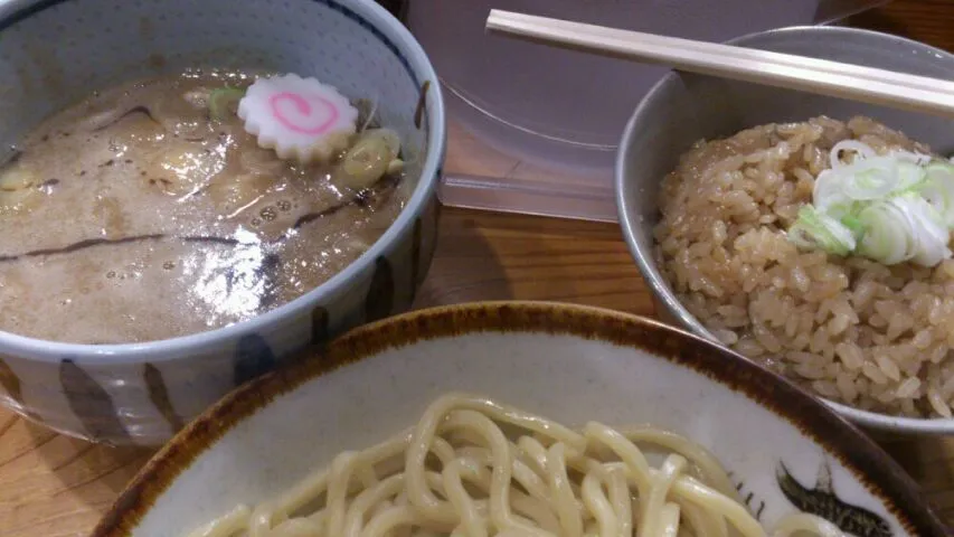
(1) What distance is the pink swirl fish cake from the camera at? Measure in centimeters. No need to be exact.
Solution: 34
(2) What's the depth to the point at (186, 243)? Measure in centimeters. No need to be exact.
Solution: 31
(3) depth check: the point at (565, 129) vs the point at (242, 194), which is farther
Solution: point at (565, 129)
(4) Is the separation between the point at (504, 228) and the camera under 20 cm? (Y/N)
Solution: N
